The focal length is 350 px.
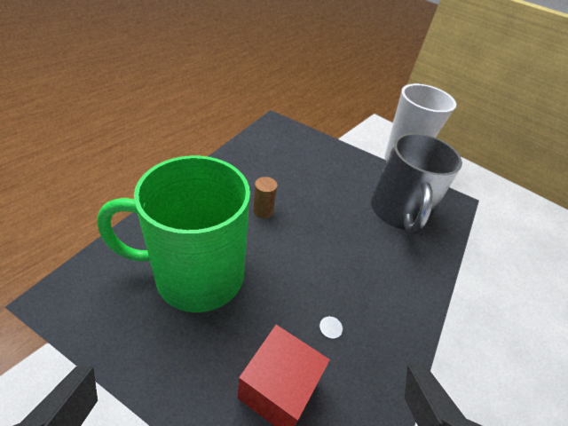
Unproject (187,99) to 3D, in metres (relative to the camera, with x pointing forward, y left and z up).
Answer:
(2.002, 0.545, 0.640)

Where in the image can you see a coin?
[330, 327]

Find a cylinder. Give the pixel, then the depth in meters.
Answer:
(264, 197), 0.373 meters

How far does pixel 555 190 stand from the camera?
607 mm

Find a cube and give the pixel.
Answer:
(281, 378)

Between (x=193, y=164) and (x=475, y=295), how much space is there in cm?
30.4

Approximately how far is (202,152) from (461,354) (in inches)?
60.89

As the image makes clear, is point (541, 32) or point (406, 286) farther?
point (541, 32)

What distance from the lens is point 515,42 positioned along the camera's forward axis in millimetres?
538

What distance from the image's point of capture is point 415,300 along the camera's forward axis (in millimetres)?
347

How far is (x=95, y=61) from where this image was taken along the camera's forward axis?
2.172 m

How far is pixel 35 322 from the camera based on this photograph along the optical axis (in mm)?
288

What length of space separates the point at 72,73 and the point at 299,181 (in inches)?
85.36

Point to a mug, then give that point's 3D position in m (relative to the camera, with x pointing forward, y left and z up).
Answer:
(188, 256), at (0.250, 0.068, -0.030)

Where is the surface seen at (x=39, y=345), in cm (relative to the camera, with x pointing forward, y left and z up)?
(101.3, 69.9, -38.0)

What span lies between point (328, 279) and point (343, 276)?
0.016 meters

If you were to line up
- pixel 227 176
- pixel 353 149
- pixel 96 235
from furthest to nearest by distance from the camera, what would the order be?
1. pixel 96 235
2. pixel 353 149
3. pixel 227 176

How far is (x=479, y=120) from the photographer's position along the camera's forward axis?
2.056ft

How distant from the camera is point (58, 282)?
1.031 ft

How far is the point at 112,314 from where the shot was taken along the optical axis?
0.986 feet

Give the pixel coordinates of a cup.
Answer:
(420, 115)

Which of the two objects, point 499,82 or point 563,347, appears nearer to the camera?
point 563,347
